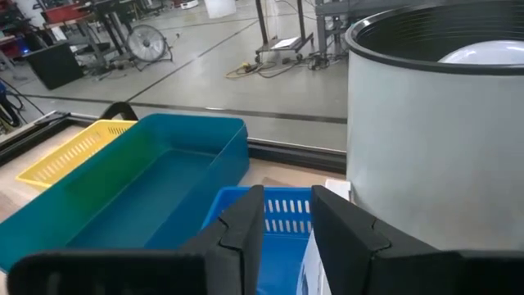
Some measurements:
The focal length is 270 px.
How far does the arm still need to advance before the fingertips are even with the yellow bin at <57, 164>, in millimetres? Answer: 281 millimetres
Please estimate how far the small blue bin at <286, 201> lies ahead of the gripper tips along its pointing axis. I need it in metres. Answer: 0.119 metres
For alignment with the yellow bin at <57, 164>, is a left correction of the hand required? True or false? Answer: true
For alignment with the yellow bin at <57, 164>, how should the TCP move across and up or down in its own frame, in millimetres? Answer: 331 millimetres left, 109 millimetres down
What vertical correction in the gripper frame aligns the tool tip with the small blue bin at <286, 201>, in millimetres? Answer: 76 millimetres down
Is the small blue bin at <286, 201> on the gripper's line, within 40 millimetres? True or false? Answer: false
